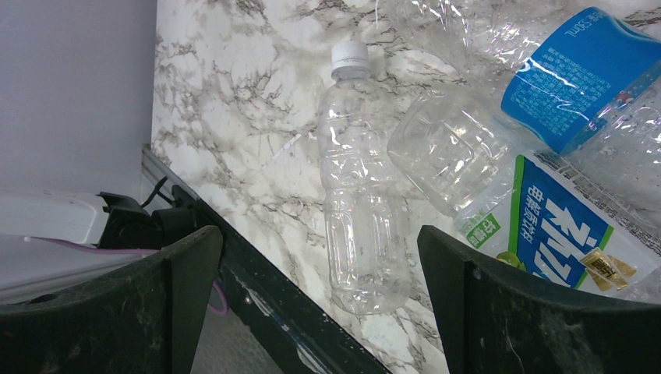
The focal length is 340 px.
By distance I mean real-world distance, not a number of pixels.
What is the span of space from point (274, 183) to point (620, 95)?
0.34 meters

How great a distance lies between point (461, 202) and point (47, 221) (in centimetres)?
47.5

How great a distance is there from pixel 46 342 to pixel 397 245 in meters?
0.26

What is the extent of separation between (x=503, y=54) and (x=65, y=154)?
780 mm

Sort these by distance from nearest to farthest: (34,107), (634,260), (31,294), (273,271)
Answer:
1. (634,260)
2. (273,271)
3. (34,107)
4. (31,294)

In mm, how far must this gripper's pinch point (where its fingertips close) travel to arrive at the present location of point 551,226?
109

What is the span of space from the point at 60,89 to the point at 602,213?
31.55 inches

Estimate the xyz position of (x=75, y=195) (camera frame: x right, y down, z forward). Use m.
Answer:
(-0.342, 0.009, 0.444)

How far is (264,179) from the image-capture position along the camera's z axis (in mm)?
430

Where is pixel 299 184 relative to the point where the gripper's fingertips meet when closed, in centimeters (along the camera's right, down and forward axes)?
(-3.1, -2.4, 23.3)

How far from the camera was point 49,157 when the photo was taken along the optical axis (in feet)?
2.12

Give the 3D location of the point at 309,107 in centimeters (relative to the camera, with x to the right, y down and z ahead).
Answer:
(-2.5, -8.7, 36.0)

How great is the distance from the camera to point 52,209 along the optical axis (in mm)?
408

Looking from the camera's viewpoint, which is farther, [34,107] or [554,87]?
[34,107]

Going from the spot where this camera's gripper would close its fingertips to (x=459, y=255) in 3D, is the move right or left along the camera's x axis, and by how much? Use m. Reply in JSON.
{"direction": "right", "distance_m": 0.046}

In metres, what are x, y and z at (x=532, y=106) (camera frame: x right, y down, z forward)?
(0.096, -0.040, 0.161)

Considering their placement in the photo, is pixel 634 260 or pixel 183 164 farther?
pixel 183 164

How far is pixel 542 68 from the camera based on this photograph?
15.4 cm

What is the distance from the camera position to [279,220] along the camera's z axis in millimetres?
416

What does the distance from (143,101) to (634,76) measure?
797mm

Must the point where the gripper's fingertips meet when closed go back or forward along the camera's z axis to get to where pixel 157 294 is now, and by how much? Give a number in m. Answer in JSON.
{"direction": "back", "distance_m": 0.055}

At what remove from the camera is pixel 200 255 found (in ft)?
0.41

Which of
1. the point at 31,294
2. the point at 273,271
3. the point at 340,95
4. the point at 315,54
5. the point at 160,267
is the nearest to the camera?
the point at 160,267

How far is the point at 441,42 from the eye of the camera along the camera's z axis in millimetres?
251

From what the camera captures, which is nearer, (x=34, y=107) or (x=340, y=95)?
(x=340, y=95)

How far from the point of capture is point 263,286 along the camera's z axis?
45.9 cm

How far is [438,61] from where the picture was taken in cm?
25.4
